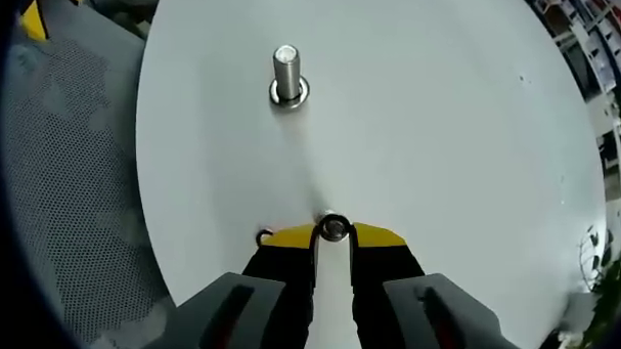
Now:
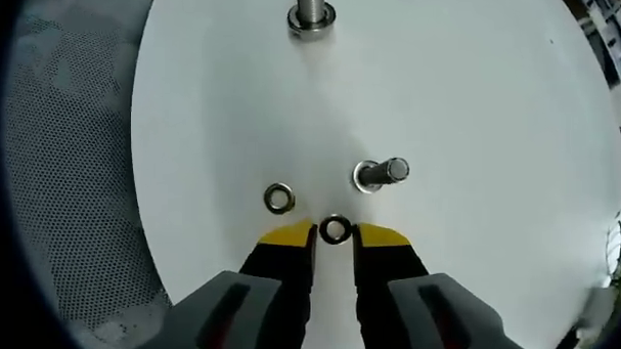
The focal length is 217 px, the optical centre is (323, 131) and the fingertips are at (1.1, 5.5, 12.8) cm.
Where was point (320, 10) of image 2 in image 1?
[296, 89]
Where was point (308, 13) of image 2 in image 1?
[285, 92]
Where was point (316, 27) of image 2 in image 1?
[293, 102]
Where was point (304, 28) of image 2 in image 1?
[282, 102]
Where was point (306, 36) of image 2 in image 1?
[285, 109]
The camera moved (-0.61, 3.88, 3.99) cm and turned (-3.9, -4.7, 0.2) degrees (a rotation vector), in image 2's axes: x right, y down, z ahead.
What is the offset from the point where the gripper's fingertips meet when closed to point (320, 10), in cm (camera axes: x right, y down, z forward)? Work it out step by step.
In image 1: (296, 89)
Lens distortion: too large to triangulate
Estimated depth ≈ 13.7 cm
Right of the camera ≈ -0.2 cm
Down from the camera ≈ -8.5 cm
Offset = (right, down, depth) − fingertips = (-0.2, -8.5, 13.7) − (1.1, 5.5, 12.8) = (-1.3, -14.0, 0.9) cm
If I closed now, would that point be between the fingertips? no
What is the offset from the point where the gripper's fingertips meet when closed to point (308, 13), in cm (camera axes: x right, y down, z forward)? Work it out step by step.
In image 1: (285, 92)
Lens distortion: too large to triangulate
Estimated depth ≈ 13.7 cm
Right of the camera ≈ -1.1 cm
Down from the camera ≈ -8.3 cm
Offset = (right, down, depth) − fingertips = (-1.1, -8.3, 13.7) − (1.1, 5.5, 12.8) = (-2.2, -13.8, 0.9) cm
If I closed now, would that point be between the fingertips? no
